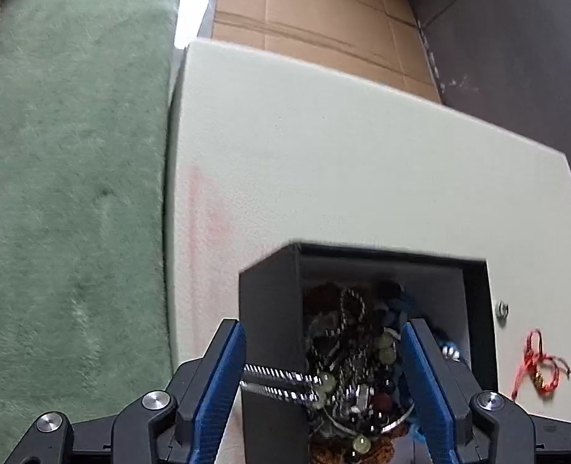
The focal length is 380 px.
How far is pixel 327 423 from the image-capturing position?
13.7 cm

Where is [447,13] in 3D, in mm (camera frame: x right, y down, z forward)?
(493, -689, 965)

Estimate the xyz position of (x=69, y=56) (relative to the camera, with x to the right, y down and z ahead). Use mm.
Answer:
(-117, -91, 162)

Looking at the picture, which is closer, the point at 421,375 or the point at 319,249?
the point at 421,375

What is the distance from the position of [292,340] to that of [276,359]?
0.015m

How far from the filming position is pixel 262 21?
0.821m

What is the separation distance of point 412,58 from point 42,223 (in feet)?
3.703

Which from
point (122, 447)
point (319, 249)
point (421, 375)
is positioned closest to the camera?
point (122, 447)

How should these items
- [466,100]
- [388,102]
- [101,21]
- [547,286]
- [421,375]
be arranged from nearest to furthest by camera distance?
[421,375]
[101,21]
[388,102]
[547,286]
[466,100]

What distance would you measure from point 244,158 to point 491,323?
144 millimetres

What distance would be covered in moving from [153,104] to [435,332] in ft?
0.591

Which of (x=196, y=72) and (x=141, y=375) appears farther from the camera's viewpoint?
(x=196, y=72)

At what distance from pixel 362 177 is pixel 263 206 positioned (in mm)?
68

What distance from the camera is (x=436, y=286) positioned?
17.0 cm

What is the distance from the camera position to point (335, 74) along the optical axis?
0.235 meters

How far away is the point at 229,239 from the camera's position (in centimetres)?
17.4

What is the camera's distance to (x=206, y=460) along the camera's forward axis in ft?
0.236

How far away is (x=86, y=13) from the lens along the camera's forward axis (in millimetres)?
171

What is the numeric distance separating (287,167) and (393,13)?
1.155 metres

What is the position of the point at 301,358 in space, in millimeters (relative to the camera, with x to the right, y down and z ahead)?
(4, 38, 109)

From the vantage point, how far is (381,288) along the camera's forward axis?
17.4 cm

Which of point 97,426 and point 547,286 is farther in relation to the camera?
point 547,286

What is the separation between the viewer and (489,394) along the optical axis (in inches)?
2.90
